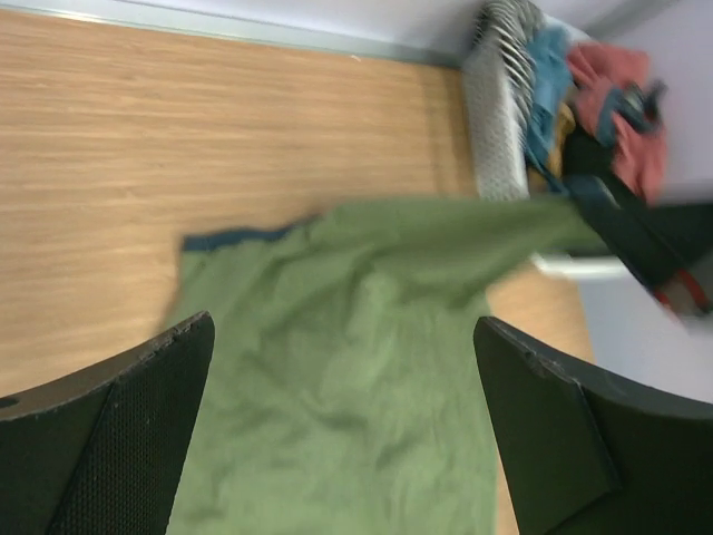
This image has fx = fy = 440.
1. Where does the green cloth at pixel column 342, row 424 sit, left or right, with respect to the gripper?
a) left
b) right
a
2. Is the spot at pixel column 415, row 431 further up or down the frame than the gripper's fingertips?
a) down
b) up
a
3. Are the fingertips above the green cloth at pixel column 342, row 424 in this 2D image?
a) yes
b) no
a
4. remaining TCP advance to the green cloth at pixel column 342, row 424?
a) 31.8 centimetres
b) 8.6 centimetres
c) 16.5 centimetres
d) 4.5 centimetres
b
